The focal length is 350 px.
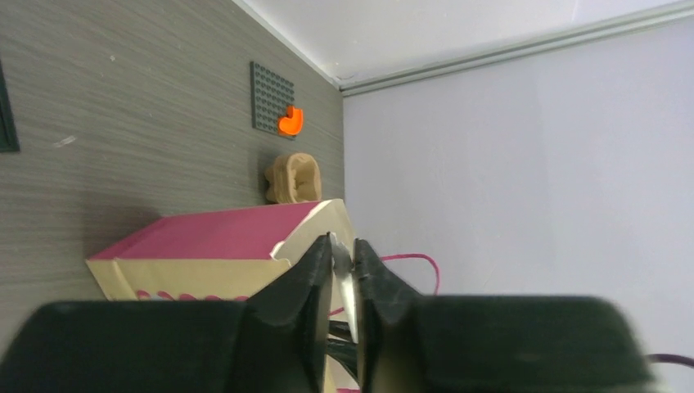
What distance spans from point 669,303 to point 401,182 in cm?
60.8

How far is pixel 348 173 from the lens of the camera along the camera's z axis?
1.018 metres

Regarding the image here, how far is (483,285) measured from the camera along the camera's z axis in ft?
2.732

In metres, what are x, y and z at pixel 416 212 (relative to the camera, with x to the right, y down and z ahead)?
(0.183, 0.036, 0.923)

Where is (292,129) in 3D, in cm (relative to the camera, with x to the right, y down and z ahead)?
(-11.1, -14.2, 72.8)

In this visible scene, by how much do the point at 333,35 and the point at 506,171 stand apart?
515 mm

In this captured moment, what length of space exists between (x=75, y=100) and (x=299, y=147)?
1.473ft

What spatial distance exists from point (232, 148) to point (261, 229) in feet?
1.069

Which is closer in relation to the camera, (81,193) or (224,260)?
(224,260)

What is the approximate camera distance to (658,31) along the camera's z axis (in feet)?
2.472

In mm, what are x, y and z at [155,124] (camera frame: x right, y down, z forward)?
(-257, -101, 474)

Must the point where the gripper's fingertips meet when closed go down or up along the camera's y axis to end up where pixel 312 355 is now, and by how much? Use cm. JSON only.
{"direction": "down", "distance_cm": 1.7}

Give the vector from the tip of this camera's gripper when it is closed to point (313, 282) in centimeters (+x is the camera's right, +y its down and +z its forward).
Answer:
(-0.6, 0.4, -5.8)

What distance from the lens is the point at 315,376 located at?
0.277ft

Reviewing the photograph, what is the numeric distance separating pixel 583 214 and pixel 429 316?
89.2 centimetres

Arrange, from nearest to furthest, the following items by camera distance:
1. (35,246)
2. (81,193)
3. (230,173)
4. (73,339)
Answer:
(73,339) → (35,246) → (81,193) → (230,173)

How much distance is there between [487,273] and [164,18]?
2.643ft

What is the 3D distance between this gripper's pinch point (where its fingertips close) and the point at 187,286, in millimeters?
227

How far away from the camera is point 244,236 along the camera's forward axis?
1.041ft

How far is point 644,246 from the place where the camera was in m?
0.716

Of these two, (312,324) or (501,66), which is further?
(501,66)

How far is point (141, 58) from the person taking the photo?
0.462 m

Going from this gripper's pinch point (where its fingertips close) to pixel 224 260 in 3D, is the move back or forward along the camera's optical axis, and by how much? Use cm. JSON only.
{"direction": "forward", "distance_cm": 13.5}

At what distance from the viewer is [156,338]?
0.032 metres

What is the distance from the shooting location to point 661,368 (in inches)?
27.24

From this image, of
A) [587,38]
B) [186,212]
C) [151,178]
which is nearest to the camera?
[151,178]

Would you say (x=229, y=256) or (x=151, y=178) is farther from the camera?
(x=151, y=178)
